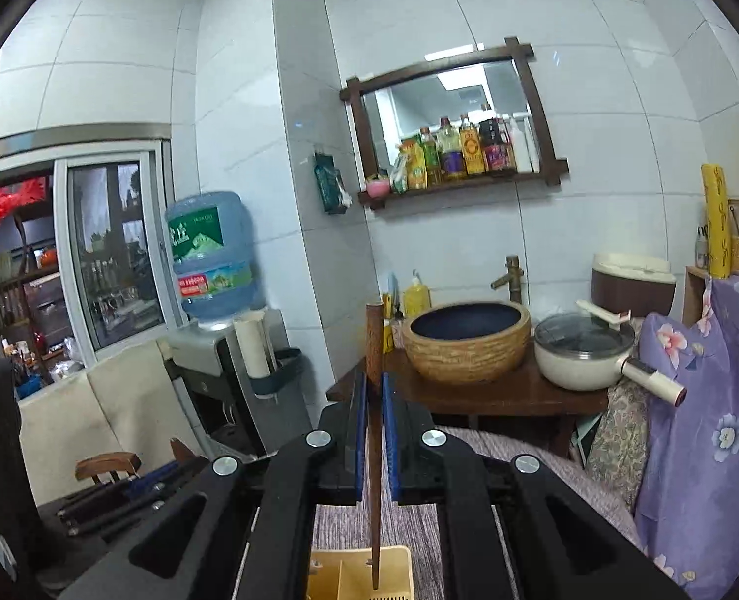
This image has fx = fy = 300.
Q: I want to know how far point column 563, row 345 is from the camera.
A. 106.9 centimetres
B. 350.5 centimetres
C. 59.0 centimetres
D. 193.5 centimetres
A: C.
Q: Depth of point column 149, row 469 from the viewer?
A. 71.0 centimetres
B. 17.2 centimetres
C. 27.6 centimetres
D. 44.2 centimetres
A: A.
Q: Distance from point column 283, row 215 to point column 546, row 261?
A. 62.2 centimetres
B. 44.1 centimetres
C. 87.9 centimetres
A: C.
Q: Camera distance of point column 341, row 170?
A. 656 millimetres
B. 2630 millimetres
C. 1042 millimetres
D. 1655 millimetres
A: C.
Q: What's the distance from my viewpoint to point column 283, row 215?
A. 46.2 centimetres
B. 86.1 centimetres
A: B.
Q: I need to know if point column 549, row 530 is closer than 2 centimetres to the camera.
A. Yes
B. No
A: B.
